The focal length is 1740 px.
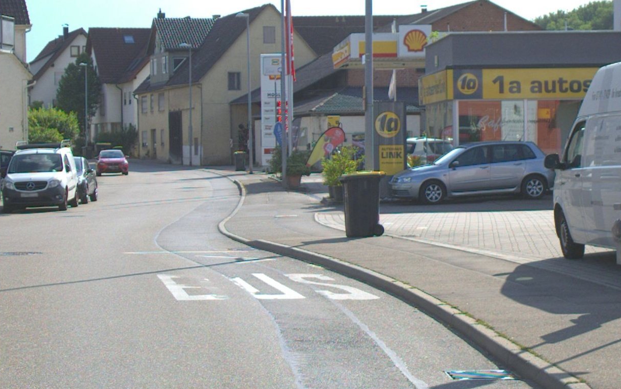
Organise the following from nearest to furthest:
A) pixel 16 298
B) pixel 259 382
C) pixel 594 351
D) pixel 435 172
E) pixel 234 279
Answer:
pixel 259 382 < pixel 594 351 < pixel 16 298 < pixel 234 279 < pixel 435 172

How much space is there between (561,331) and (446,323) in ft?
6.74

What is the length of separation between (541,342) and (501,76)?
32644 mm

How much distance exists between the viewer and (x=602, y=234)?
21.5 meters

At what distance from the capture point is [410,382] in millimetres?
12117

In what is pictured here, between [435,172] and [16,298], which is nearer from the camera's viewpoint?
[16,298]

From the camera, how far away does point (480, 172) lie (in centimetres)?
4381

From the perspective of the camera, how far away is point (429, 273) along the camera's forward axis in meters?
20.8

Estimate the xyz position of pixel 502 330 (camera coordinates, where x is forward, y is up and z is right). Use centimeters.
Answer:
(1456, -112, 160)

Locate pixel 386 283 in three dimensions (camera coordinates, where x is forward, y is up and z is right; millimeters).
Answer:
(21021, -1067, 911)

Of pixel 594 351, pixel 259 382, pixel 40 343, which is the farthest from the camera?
pixel 40 343

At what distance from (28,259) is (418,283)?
25.3ft

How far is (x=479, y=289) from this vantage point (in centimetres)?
1840

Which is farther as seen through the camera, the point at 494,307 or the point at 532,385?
the point at 494,307

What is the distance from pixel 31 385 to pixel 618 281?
9089 millimetres

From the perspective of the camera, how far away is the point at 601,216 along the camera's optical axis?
21.4 metres

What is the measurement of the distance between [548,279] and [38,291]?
5659 millimetres

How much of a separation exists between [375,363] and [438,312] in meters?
4.26

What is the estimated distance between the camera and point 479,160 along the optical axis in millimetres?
43859

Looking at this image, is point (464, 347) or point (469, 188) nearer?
point (464, 347)

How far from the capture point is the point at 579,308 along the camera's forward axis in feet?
53.1

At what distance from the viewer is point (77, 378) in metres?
12.1

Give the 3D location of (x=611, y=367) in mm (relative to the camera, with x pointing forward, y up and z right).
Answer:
(11927, -1166, 2040)
